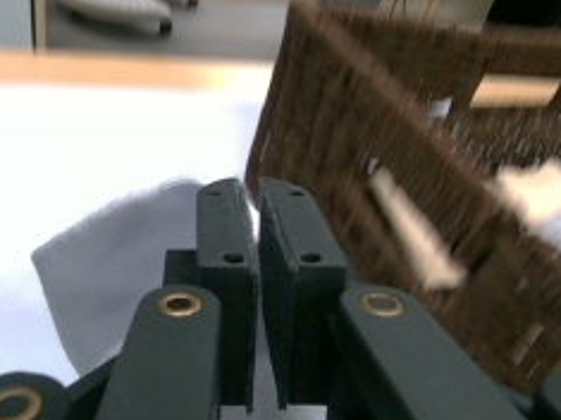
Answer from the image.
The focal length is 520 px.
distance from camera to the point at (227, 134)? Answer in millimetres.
Around 384 millimetres.
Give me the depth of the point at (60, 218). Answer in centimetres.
The camera is 27.7 centimetres from the point at (60, 218).
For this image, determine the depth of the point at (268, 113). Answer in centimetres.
Approximately 30.4 centimetres.
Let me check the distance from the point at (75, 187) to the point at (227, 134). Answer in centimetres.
Estimated: 12.7 centimetres.
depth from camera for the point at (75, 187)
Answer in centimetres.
About 29.9 centimetres.
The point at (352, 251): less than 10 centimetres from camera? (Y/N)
N
